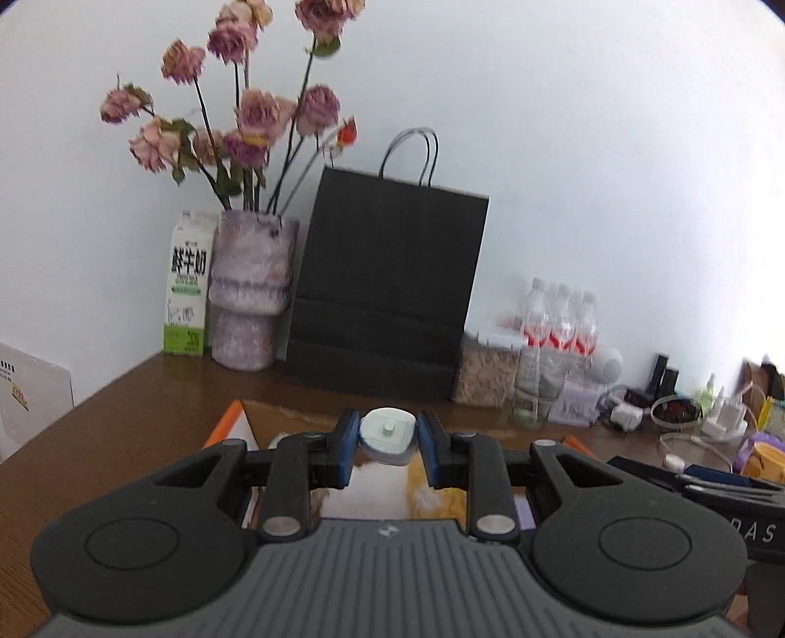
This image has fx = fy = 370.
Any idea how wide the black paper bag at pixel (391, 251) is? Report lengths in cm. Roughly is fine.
25 centimetres
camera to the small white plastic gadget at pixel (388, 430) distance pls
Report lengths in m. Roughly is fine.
0.14 metres
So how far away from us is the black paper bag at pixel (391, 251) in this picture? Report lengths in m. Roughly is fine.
0.52 metres
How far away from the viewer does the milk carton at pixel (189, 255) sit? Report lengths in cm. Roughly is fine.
50 centimetres
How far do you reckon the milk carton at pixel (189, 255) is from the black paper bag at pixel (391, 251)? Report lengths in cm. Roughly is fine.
31 centimetres
